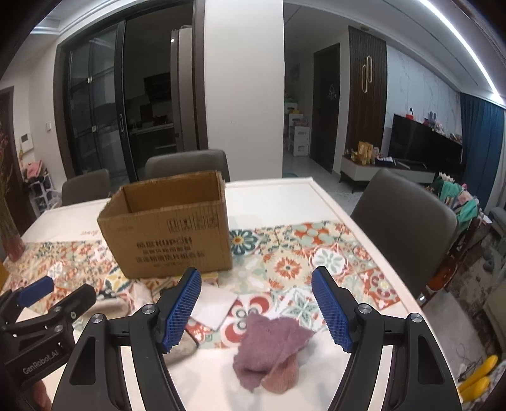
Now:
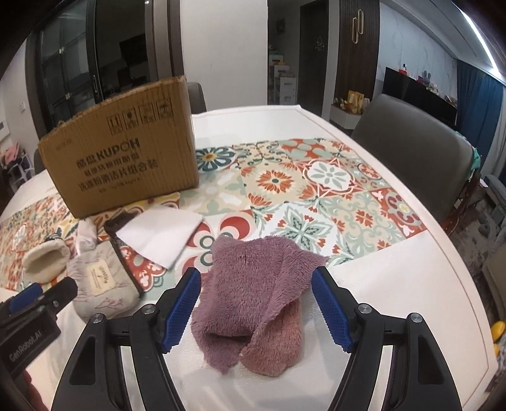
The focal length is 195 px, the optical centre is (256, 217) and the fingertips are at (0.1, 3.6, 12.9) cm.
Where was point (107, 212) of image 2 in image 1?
[157, 279]
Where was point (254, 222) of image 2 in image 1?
[272, 301]
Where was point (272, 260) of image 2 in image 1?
[284, 331]
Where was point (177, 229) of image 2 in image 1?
[220, 304]
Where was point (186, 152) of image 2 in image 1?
[226, 250]
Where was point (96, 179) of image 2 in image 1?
[153, 257]
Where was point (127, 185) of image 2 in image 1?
[178, 264]
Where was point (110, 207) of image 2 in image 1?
[160, 275]
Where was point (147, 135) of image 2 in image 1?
[198, 236]
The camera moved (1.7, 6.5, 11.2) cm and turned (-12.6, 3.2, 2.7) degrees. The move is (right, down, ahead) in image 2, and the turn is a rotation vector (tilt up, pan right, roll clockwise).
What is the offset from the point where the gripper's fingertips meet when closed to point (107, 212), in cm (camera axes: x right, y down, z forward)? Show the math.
Match in image 1: (157, 279)
Lens distortion: too large to triangulate
Depth ≈ 23.6 cm
Right of the camera ≈ -22.9 cm
Down from the camera ≈ -0.8 cm
From the fingertips = (right, down, depth) - fingertips = (-22.9, -0.8, 23.6) - (0.1, 3.6, 12.9) = (-23.0, -4.4, 10.7) cm
Would the fingertips close on that exact spot? no
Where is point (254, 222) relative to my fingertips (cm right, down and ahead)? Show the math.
Match in image 1: (272, 301)
Lens distortion: too large to triangulate
Depth ≈ 22.1 cm
Right of the camera = (x - centre x) · depth / focal length = (254 - 256) · 22.1 / 195 = -0.2 cm
Down from the camera = (y - centre y) · depth / focal length = (222 - 217) · 22.1 / 195 = 0.6 cm
From the fingertips = (right, down, depth) - fingertips = (-0.2, 0.6, 22.1) - (0.1, 3.6, 12.9) = (-0.3, -3.0, 9.2) cm
Would the fingertips close on that exact spot? no
